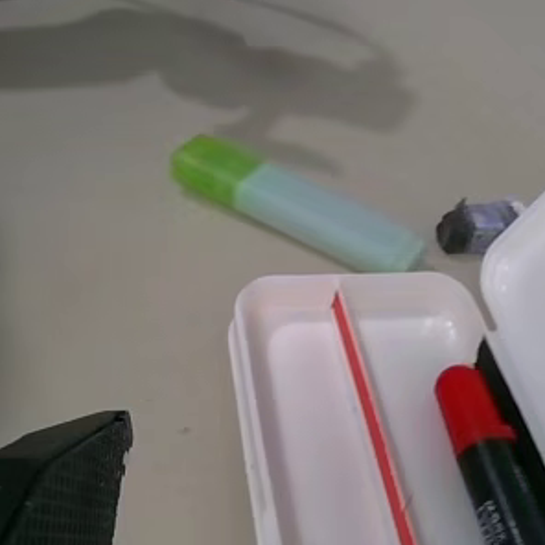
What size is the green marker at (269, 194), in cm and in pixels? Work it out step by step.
True size: about 11.0 cm
Edge pixels: (177, 150), (414, 264)
Size in pixels = sqrt((414 - 177)^2 + (264 - 150)^2) = 263 px
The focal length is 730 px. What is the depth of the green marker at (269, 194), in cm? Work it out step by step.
Distance = focal length * true size / size in pixels = 730 * 11.0 / 263 = 30.5 cm
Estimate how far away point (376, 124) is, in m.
0.362
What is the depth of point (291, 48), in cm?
40.6
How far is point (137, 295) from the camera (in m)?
0.262
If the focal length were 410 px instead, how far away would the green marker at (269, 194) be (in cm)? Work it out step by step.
Distance = focal length * true size / size in pixels = 410 * 11.0 / 263 = 17.1 cm
